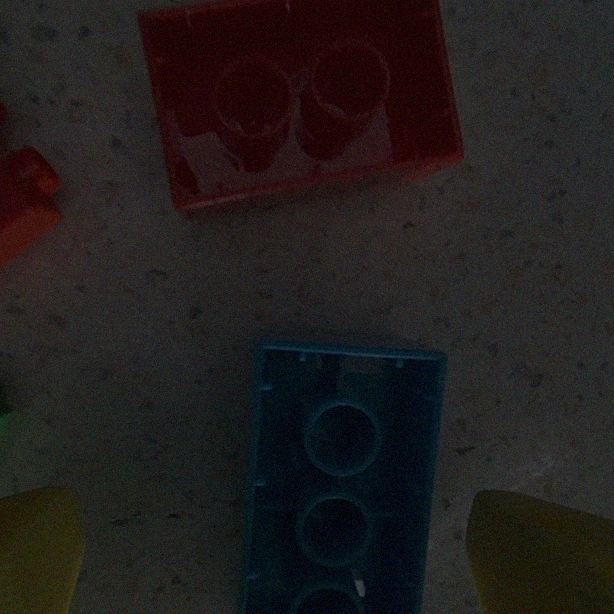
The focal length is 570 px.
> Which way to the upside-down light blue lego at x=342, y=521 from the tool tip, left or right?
Right.
